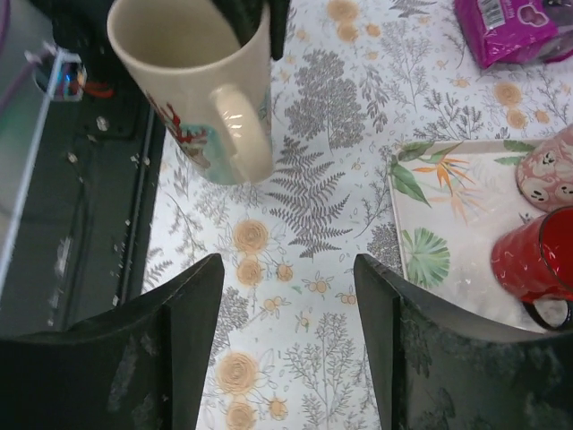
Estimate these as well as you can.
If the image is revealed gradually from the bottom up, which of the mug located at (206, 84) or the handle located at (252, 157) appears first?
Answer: the handle
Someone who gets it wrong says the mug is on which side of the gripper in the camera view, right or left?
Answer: right
